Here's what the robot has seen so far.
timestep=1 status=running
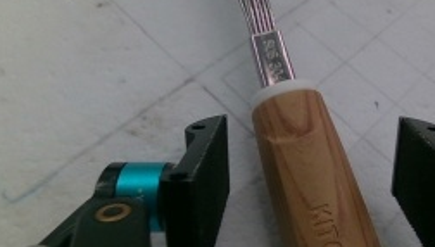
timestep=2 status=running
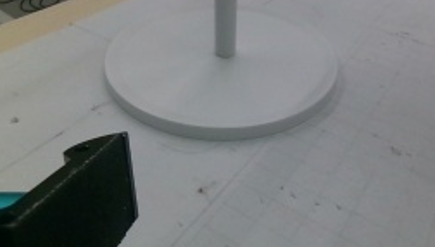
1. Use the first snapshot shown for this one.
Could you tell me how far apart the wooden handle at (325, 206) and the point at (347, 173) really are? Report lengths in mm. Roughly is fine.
12 millimeters
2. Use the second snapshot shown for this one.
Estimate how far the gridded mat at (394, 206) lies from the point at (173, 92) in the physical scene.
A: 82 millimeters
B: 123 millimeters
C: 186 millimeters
C: 186 millimeters
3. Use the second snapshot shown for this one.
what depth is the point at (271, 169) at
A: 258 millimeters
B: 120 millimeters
A: 258 millimeters
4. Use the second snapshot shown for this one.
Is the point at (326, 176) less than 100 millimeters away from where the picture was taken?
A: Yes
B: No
B: No
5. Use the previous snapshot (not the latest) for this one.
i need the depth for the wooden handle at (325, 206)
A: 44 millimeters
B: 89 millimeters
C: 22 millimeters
B: 89 millimeters
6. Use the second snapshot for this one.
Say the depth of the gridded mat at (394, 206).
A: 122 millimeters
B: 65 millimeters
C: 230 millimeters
C: 230 millimeters
